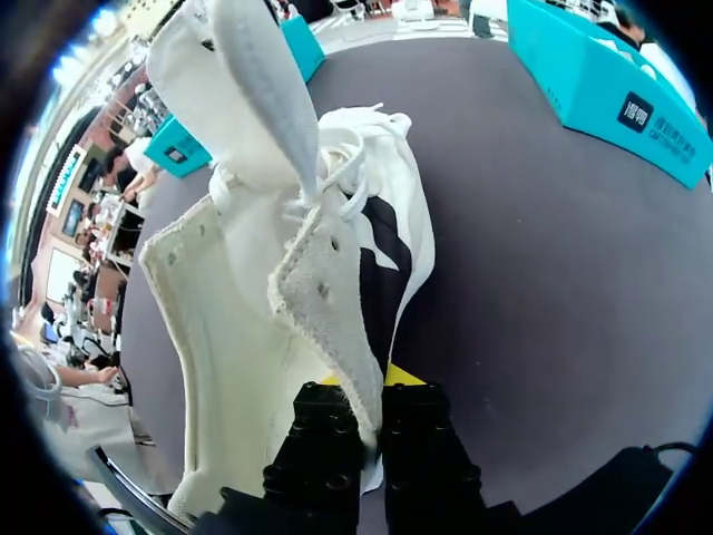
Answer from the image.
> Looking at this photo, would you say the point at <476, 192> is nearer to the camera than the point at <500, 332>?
no
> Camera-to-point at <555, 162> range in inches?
Roughly 6.6 inches from the viewpoint.
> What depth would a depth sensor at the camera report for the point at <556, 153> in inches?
I'd say 6.7 inches.
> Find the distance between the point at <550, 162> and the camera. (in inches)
6.7 inches or so.
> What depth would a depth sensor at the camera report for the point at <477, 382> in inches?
I'd estimate 5.9 inches.
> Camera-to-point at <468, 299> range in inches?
It's about 6.6 inches away.
